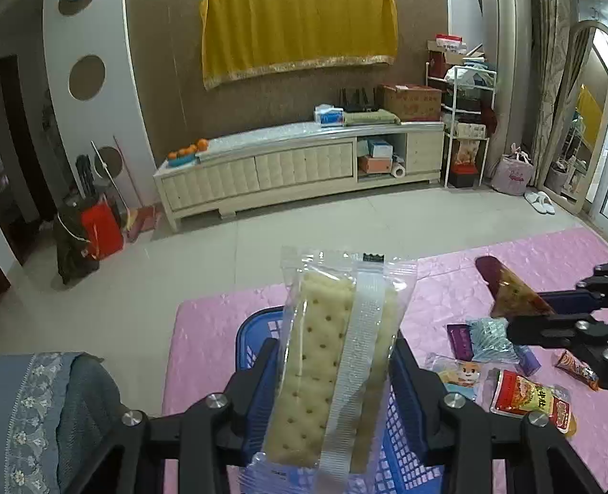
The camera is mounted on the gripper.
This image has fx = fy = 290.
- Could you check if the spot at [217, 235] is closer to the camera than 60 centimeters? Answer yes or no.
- no
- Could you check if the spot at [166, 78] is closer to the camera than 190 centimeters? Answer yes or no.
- yes
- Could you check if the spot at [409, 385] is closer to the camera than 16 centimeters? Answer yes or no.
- yes
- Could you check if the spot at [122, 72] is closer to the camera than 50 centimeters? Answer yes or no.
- no
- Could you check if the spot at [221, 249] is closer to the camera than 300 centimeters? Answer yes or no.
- yes
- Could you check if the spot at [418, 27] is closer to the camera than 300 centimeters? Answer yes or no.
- yes
